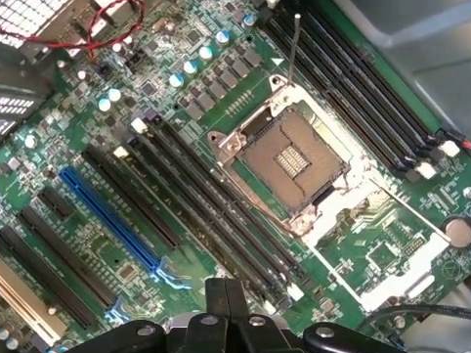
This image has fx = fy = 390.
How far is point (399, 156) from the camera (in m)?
0.256
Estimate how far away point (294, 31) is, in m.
0.251
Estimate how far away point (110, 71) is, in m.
0.252
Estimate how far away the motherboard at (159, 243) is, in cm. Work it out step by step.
Physical size ≈ 30.7 cm
Edges: (42, 349), (375, 50)
Size in pixels = √((375 - 42)² + (349 - 50)²) = 448 px
Depth = focal length · physical size / size in pixels = 390 · 30.7 / 448 = 26.7 cm
